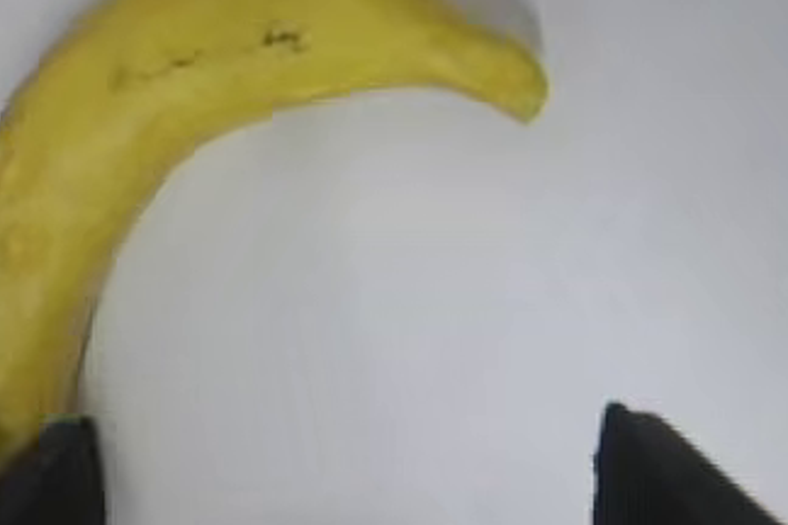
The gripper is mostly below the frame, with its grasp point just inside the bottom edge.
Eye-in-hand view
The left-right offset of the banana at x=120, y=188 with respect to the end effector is 0.041 metres left.
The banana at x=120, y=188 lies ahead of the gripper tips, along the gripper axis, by 0.115 metres.
